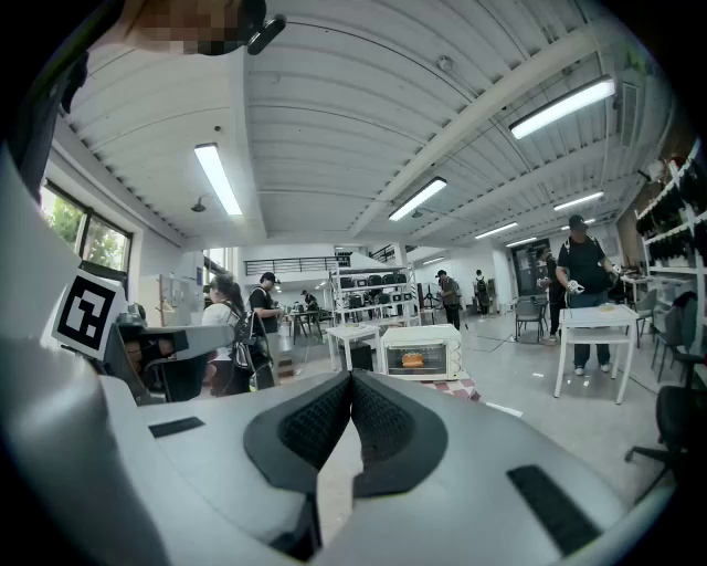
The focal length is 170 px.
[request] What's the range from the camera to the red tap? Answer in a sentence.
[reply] No red tap in view, so I can't say.
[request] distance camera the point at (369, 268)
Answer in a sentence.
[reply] It's 3.56 m away.
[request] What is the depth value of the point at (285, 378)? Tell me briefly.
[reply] 2.43 m from the camera.
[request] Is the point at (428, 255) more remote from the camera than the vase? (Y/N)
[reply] I can't see the vase here.
